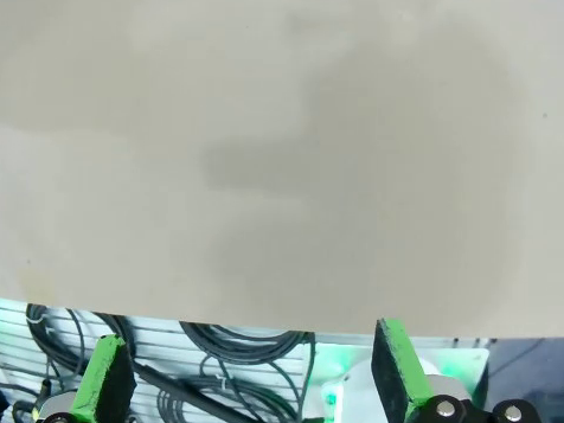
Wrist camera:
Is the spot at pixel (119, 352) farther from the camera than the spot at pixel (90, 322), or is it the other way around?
The spot at pixel (90, 322).
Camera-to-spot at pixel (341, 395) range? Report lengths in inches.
19.9 inches.
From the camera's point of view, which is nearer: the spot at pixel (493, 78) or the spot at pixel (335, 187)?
The spot at pixel (493, 78).
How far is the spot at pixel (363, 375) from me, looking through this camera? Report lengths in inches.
19.8 inches.
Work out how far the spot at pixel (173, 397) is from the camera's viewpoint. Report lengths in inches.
24.5 inches.
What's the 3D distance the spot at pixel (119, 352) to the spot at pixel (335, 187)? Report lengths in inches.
7.4 inches.
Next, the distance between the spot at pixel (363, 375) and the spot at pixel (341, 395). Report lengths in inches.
1.5 inches.
